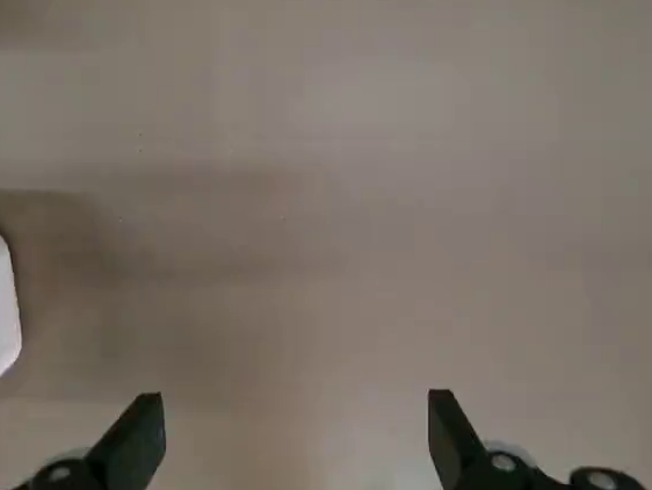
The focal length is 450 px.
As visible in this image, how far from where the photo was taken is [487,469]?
0.310 feet

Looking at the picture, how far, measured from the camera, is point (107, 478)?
10.6cm

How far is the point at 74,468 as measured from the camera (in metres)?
0.100

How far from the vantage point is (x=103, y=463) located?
107 millimetres

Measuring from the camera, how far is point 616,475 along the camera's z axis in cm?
9.1

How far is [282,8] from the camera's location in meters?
0.202
